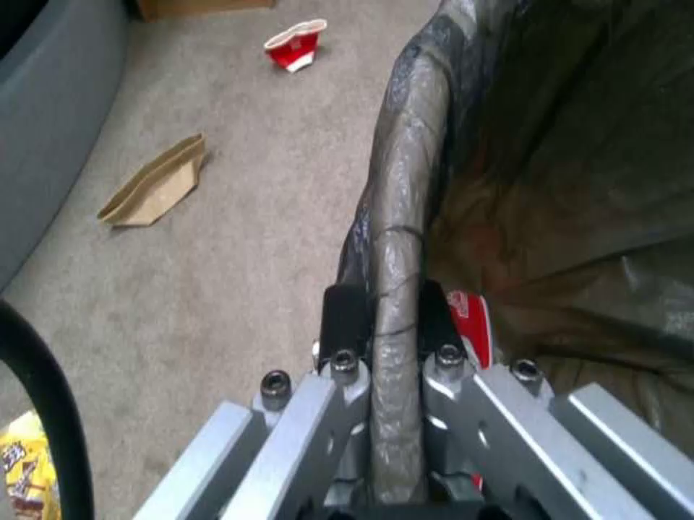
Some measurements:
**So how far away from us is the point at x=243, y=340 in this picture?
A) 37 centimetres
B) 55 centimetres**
B

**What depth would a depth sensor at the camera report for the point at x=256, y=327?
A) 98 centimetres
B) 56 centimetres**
B

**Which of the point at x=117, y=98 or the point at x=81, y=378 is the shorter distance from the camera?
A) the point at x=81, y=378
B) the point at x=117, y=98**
A

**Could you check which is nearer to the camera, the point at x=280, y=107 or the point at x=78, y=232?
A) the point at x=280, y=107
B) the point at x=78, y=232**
B

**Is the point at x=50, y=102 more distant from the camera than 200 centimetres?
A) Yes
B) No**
B

